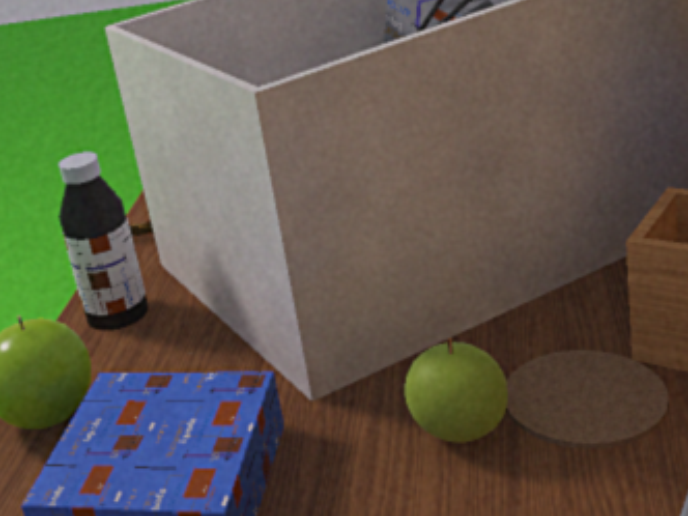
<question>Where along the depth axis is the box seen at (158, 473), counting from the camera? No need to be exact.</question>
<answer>It's roughly 60cm from the lens.</answer>
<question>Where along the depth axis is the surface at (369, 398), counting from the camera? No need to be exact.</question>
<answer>It's roughly 71cm from the lens.</answer>
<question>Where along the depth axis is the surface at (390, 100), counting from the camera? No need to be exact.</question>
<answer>It's roughly 66cm from the lens.</answer>
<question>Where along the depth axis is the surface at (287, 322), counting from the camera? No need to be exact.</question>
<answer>It's roughly 70cm from the lens.</answer>
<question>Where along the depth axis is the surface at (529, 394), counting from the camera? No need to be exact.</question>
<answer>It's roughly 69cm from the lens.</answer>
